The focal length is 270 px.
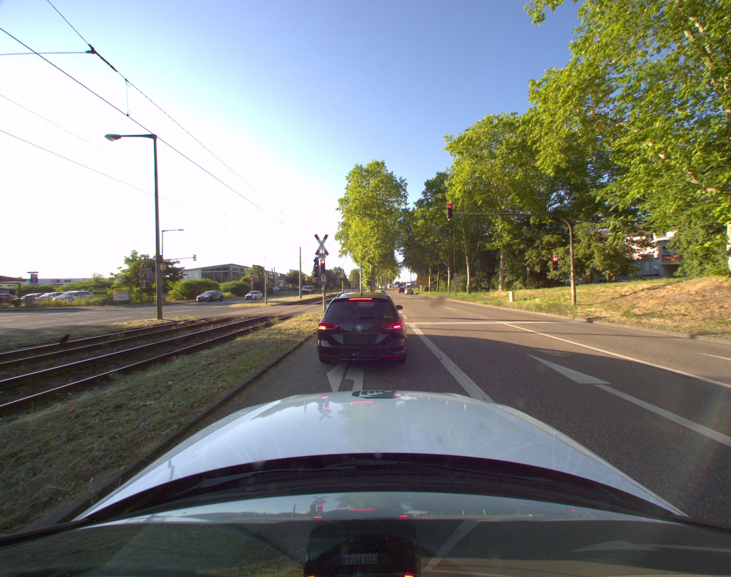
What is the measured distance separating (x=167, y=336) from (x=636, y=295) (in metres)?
21.4

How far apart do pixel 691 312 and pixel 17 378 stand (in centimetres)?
1905

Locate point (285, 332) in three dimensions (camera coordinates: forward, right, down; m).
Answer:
(8.78, -2.74, 1.44)

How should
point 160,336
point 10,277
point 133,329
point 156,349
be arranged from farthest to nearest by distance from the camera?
point 10,277 > point 133,329 > point 160,336 > point 156,349

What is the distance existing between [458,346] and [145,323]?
14.4 m

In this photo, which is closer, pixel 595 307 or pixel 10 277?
pixel 595 307

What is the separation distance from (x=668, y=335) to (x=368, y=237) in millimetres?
30598

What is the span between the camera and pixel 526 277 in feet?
132

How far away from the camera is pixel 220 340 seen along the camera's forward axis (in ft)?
28.2

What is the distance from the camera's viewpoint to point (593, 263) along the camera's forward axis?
24.1 m

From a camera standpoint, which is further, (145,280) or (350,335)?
(145,280)

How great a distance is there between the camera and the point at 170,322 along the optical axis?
46.2 ft

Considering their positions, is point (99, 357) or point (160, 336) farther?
point (160, 336)

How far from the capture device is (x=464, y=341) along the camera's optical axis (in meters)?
7.67

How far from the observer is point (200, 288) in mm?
48058

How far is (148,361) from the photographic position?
5922 millimetres

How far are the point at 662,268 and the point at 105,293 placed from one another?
7548 cm

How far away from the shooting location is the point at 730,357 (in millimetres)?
5620

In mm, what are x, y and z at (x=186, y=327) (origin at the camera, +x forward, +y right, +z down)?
(11962, -8035, 1742)

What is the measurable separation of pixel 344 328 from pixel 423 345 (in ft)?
10.1

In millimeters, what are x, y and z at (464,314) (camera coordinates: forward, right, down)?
(15143, 5184, 1522)

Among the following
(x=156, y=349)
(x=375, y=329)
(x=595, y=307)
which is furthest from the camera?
(x=595, y=307)

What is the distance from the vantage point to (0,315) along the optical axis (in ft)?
74.0
